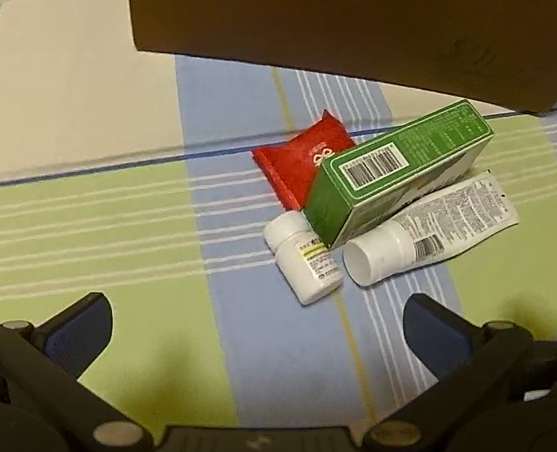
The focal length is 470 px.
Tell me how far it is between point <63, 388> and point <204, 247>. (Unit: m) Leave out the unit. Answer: 0.196
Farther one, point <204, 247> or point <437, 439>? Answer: point <204, 247>
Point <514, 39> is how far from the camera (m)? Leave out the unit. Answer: 0.275
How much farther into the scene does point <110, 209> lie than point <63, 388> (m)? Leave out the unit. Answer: 0.194
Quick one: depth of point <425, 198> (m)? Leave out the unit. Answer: 0.287
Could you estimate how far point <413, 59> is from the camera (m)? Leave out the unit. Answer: 0.308
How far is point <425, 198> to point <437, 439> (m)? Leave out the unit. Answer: 0.240
